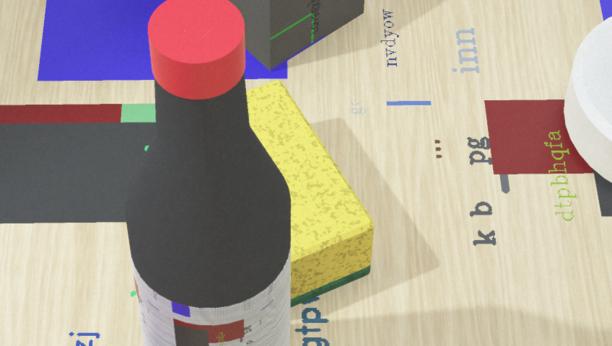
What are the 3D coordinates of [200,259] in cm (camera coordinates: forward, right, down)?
(51.1, -3.6, 3.0)

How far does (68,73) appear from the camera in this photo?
2.466 feet

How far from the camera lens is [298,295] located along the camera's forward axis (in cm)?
66.2

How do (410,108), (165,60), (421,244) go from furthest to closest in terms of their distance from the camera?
1. (410,108)
2. (421,244)
3. (165,60)

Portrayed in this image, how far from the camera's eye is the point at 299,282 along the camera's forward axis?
653 mm

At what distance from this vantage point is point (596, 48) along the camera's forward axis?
71.9 cm

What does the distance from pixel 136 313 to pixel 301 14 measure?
0.177 m

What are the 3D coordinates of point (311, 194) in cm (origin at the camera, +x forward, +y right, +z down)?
(65.7, 0.2, 1.0)

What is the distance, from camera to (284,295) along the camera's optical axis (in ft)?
1.838

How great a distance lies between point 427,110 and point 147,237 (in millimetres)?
258

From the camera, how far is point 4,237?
2.262 feet

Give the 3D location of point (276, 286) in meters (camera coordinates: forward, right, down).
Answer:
(0.544, -0.011, 0.042)

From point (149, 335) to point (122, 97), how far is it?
7.89 inches

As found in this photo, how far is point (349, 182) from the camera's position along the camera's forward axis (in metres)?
0.711

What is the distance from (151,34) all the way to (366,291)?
0.821 ft

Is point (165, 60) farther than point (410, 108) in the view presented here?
No

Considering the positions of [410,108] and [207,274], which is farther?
[410,108]

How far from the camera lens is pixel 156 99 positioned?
0.478 meters

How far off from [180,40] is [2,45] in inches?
13.03

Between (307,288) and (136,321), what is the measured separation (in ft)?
0.256

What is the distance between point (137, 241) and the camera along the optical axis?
52.1 centimetres

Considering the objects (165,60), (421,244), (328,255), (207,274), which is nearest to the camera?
(165,60)

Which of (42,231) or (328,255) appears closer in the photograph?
(328,255)
